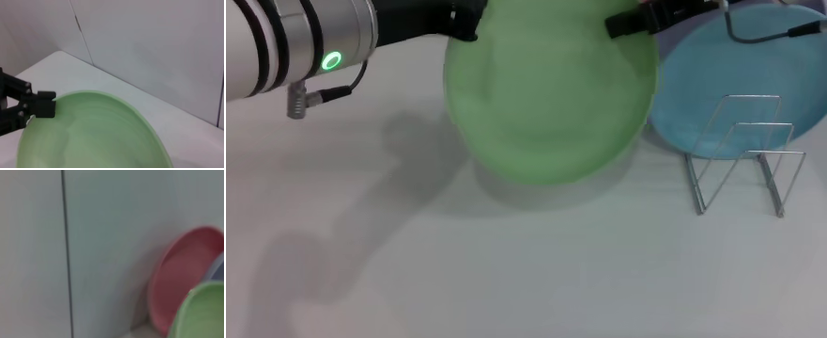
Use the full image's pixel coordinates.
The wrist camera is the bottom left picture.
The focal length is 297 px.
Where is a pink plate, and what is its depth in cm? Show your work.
Location: (187, 273)
Opposite edges: (150, 316), (212, 227)
Apparent size = √((212 - 150)² + (316 - 227)²) = 108 px
Physical size ≈ 18.1 cm
Distance from the camera = focal length × physical size / apparent size = 297 × 18.1 / 108 = 49.8 cm
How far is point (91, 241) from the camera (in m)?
0.429
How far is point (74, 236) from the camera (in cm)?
40.7
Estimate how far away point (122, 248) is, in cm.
47.2
